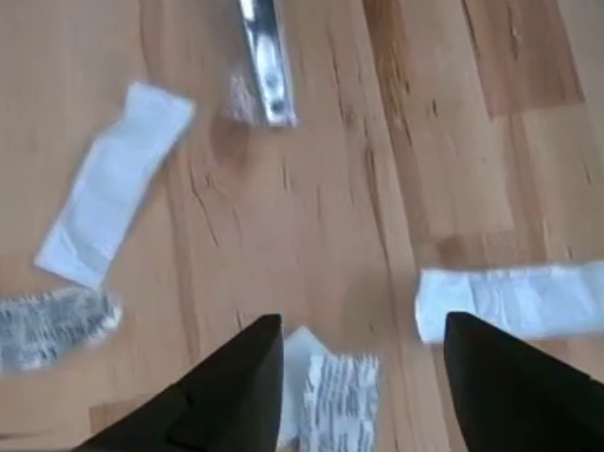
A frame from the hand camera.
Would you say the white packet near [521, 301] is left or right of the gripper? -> right
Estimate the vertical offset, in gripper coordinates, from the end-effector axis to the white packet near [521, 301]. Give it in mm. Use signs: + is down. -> 42
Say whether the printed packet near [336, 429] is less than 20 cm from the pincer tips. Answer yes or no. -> Yes.
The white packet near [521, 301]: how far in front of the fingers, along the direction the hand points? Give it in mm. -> 96
